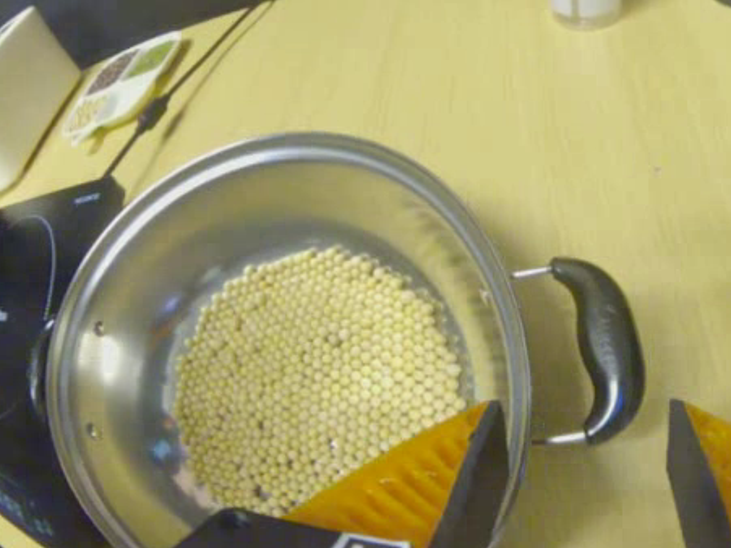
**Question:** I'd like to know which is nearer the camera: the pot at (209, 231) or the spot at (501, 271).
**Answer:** The spot at (501, 271)

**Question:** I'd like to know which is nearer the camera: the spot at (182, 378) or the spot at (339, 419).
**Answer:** The spot at (339, 419)

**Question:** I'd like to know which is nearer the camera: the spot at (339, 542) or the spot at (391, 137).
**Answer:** The spot at (339, 542)

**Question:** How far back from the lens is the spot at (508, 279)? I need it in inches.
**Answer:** 7.8 inches

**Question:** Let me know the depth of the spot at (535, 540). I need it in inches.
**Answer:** 8.4 inches

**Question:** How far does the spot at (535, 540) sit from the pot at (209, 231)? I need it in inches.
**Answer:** 10.4 inches

